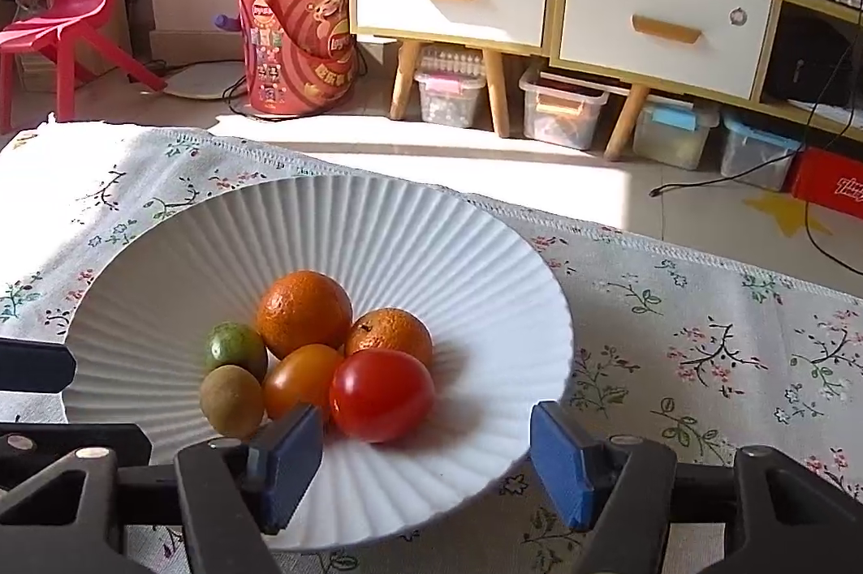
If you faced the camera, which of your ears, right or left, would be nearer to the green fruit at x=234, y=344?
right
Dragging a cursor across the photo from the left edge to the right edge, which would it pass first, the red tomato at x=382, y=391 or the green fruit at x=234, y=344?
the green fruit
